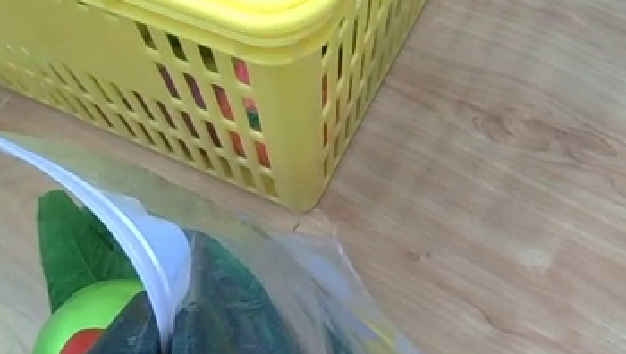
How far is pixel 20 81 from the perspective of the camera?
483 millimetres

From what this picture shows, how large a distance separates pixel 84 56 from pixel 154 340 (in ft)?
0.917

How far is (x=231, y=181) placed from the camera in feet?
1.543

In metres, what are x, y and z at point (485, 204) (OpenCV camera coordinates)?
(0.099, 0.017, 0.472)

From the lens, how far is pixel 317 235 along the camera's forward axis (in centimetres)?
46.9

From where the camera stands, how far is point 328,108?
0.374 m

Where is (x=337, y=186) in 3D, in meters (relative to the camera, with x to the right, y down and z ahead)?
(0.013, 0.007, 0.482)

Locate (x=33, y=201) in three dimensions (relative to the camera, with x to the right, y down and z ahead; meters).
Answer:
(-0.187, 0.016, 0.491)

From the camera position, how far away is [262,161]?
0.408 meters

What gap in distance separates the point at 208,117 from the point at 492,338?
0.656 ft

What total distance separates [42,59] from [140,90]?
2.84 inches

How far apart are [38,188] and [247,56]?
0.289 m

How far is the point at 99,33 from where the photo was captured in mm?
331

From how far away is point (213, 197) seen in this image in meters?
0.482

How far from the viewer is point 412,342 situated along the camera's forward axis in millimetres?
438

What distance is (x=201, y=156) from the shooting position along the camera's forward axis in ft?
1.480

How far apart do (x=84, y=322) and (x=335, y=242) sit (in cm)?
22.4
